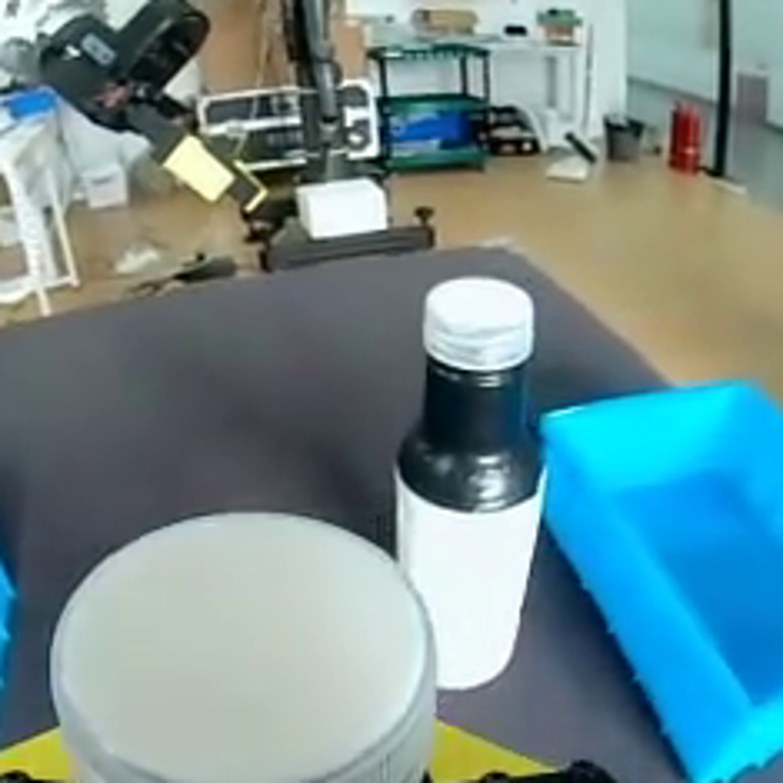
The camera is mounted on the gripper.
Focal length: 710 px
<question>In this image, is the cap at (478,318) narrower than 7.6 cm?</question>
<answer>yep</answer>
